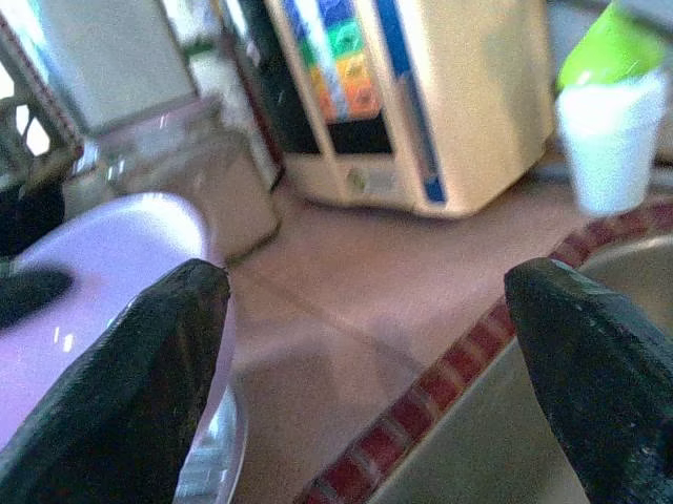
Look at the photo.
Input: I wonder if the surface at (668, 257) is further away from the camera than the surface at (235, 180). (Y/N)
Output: N
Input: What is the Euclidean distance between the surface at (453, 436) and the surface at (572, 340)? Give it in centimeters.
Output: 14
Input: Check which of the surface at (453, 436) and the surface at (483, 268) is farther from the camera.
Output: surface at (483, 268)
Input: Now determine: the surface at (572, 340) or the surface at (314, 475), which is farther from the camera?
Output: surface at (314, 475)
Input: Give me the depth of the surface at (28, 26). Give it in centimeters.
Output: 30
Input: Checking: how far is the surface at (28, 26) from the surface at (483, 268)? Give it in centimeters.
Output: 35
